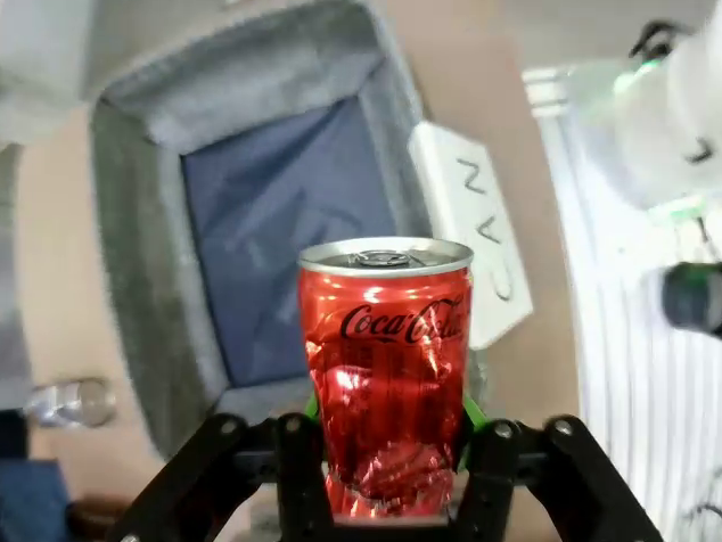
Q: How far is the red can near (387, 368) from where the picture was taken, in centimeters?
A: Depth: 10.3 cm.
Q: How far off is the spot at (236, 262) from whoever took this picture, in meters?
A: It's 0.331 m away.
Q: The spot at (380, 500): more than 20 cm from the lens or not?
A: no
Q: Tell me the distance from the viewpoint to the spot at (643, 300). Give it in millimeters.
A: The depth is 397 mm.
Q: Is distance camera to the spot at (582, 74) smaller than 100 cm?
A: yes
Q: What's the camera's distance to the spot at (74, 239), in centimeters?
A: Estimated at 38.0 cm.
